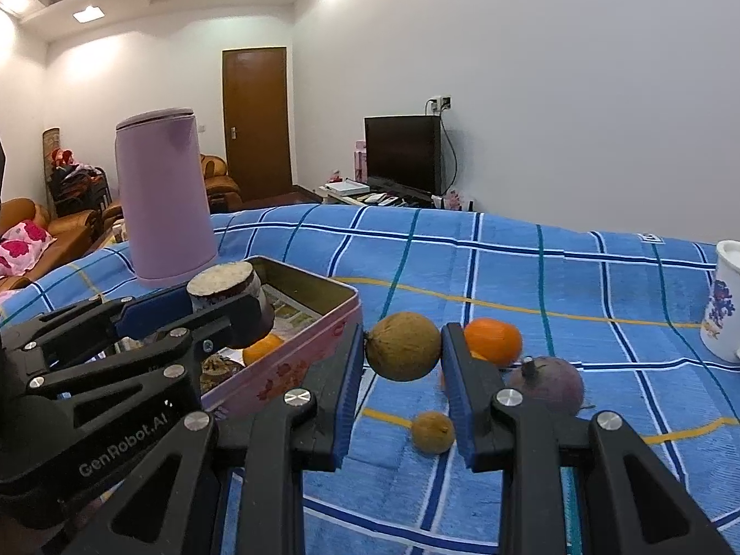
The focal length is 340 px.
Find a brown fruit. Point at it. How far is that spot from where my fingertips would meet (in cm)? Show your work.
Where the fingertips would meet: at (402, 338), depth: about 12.9 cm
Brown fruit: at (404, 346), depth: about 11.1 cm
Forward = object depth - fingertip depth = 11.1 - 12.9 = -1.8 cm
Right of the fingertips: about 0.0 cm
Down from the fingertips: about -0.3 cm
Straight-line distance = sqrt(forward^2 + right^2 + down^2) = sqrt((-1.8)^2 + 0.0^2 + (-0.3)^2) = 1.8 cm
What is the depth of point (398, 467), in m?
0.164
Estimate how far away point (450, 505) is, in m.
0.138
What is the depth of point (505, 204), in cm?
159.8
